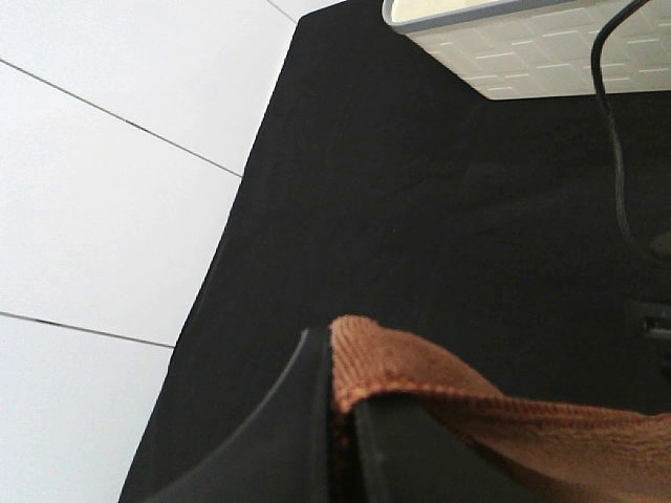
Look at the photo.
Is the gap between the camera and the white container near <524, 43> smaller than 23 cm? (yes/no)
no
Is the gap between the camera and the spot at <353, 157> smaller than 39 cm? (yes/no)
no
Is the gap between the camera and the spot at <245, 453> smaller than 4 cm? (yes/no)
no
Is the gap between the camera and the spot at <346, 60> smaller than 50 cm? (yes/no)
no
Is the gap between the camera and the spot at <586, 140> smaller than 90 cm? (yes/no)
yes
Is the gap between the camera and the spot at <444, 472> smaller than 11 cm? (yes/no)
yes
